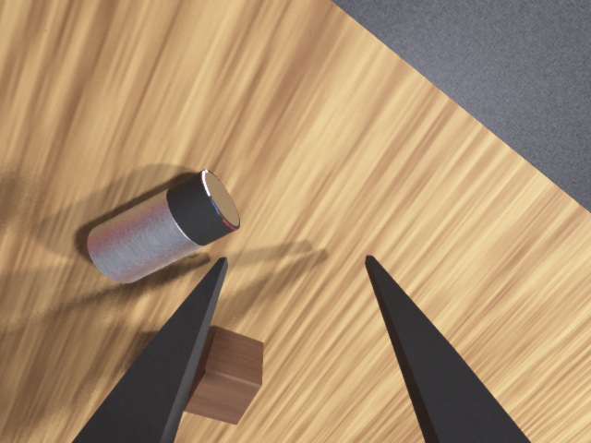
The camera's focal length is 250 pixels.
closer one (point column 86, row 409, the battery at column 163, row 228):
The battery at column 163, row 228
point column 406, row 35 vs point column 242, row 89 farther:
Point column 406, row 35
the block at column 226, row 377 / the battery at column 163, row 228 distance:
8.9 cm
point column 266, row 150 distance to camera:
13.5 cm
